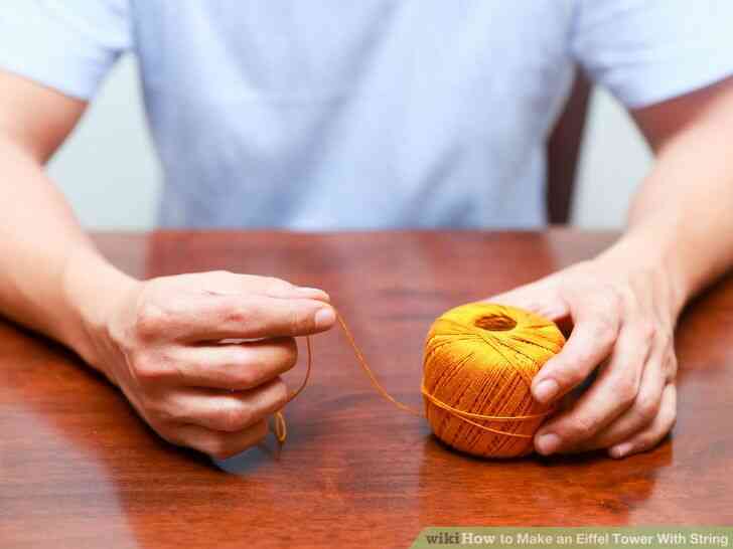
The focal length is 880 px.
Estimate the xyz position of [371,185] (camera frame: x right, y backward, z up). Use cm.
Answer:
(1, -99, 10)

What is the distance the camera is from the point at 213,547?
1.53 ft

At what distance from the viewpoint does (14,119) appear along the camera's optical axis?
799 mm

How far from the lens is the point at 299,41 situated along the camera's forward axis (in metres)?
0.91

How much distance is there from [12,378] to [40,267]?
0.28ft

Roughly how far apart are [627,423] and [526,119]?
0.52 meters

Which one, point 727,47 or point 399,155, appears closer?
point 727,47

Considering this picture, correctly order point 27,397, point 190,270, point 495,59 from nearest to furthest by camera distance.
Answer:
point 27,397, point 190,270, point 495,59

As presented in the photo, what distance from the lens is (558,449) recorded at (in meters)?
0.54

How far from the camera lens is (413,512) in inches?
19.6

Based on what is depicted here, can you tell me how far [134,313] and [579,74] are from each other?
0.80m

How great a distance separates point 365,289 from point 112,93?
44.8 inches

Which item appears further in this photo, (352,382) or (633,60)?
(633,60)

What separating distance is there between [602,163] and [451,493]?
1477 mm

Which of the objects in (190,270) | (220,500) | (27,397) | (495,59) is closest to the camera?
(220,500)

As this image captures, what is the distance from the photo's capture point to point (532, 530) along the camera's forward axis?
487 mm

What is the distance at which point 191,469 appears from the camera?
0.54 meters

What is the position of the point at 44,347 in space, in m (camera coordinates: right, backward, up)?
(-0.25, -0.68, -0.06)

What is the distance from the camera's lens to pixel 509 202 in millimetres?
1061

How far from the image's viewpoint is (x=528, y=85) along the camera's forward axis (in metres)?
0.97

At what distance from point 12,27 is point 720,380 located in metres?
0.67

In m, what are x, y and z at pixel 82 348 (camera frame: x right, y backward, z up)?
(-0.21, -0.64, -0.05)
